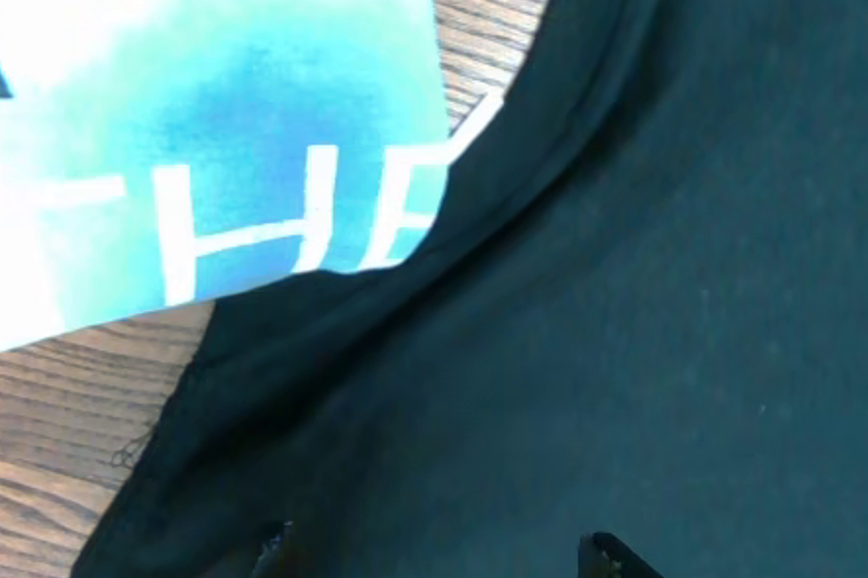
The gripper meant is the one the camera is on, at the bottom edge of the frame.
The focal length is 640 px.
(1) How should I move, left or right, to get my gripper in line with the black fabric at (704,349)?
Solution: right
(2) With 0.067 m more along my pointing direction, would I still be short of the black fabric at (704,349)? True or false?
Solution: True
